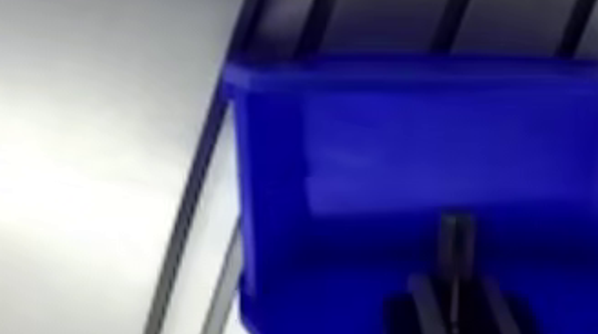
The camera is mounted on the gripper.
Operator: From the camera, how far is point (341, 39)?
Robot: Approximately 28 centimeters.
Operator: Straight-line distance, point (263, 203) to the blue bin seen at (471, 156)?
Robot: Approximately 9 centimeters.
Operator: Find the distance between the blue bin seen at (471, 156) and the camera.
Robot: 29 centimeters from the camera.
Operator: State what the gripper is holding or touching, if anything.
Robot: Nothing that can be seen
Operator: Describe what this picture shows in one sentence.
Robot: A blurry close-up looks into an empty-looking blue plastic bin beside a shiny pale surface, with dark bars behind the bin and the gripper visible at the bottom edge.
